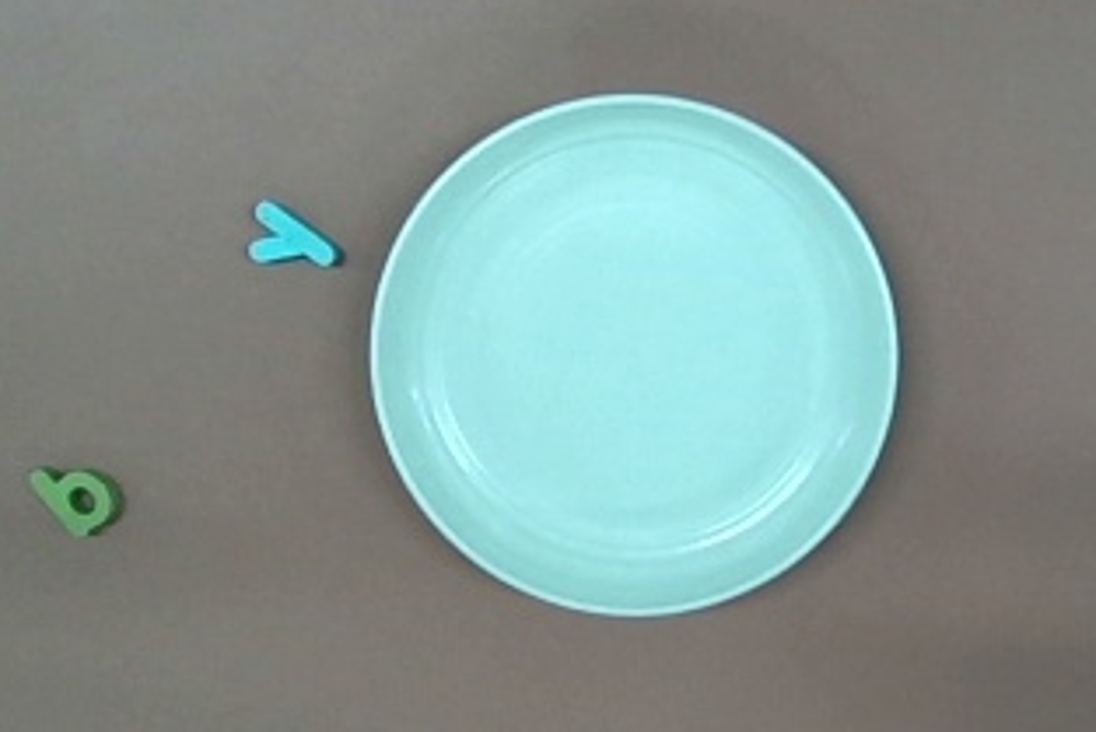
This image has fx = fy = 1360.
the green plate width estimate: 200 millimetres
